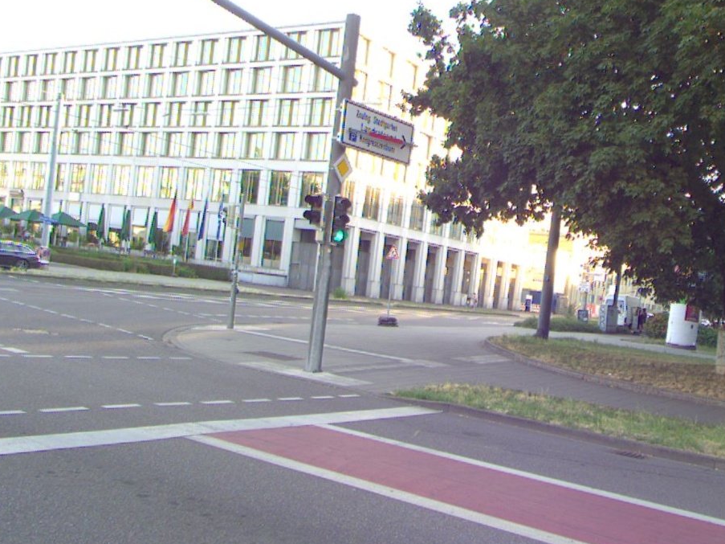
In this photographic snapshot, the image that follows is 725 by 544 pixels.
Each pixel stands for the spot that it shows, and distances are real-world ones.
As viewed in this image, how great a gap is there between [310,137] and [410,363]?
186 feet

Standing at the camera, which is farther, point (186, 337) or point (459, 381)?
point (186, 337)

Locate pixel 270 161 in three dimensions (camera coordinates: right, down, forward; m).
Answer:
(-8.10, -9.59, 74.16)

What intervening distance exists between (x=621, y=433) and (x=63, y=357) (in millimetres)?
8707

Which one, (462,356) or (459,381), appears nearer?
(459,381)

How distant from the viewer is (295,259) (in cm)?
7222

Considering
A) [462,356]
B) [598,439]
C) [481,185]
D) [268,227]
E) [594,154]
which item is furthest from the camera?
[268,227]

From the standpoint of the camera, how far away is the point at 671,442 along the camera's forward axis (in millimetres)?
10074

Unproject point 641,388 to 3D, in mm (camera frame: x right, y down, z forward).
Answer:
(5870, 2346, 16065)

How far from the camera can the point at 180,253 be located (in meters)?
76.9

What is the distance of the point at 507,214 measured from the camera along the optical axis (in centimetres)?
1792

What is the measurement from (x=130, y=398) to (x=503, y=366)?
10.8 metres

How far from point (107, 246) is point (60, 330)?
64.2 m

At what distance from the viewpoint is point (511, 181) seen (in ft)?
55.9

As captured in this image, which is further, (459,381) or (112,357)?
(459,381)

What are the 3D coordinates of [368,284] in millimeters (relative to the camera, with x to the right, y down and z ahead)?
(662, 1207, 75449)

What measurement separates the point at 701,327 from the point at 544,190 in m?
27.3

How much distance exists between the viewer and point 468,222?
18699 mm

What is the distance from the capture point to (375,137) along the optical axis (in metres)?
14.8

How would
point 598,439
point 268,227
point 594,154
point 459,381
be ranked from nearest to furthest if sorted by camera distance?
1. point 598,439
2. point 594,154
3. point 459,381
4. point 268,227

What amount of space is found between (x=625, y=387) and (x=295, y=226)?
187 ft

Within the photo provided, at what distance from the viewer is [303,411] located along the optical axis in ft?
33.8

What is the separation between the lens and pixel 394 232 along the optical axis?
254 feet
